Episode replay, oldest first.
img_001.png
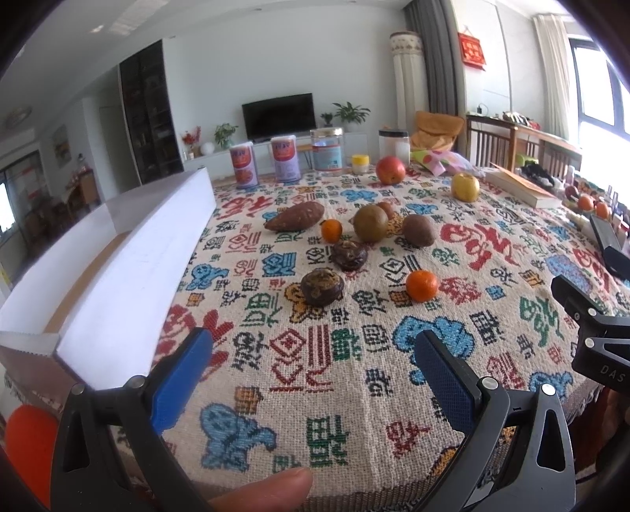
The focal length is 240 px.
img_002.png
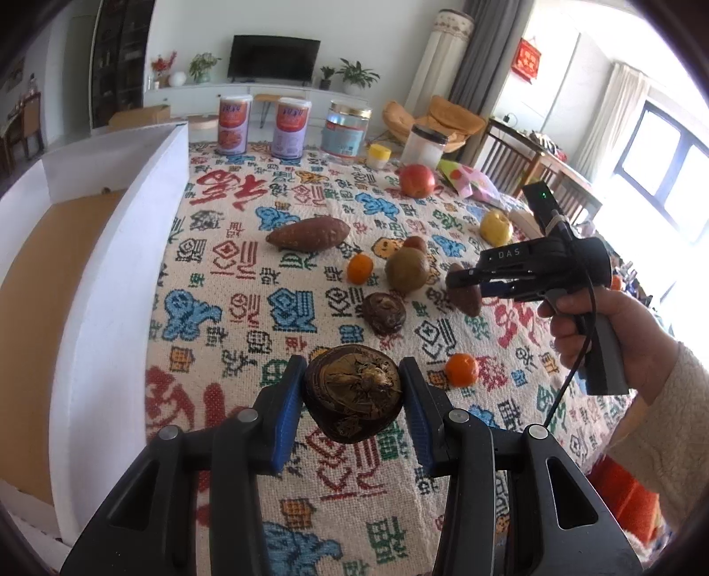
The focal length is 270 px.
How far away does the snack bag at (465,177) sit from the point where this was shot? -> 54.7 cm
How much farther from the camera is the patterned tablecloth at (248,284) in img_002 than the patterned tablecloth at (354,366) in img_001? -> 8.6 cm
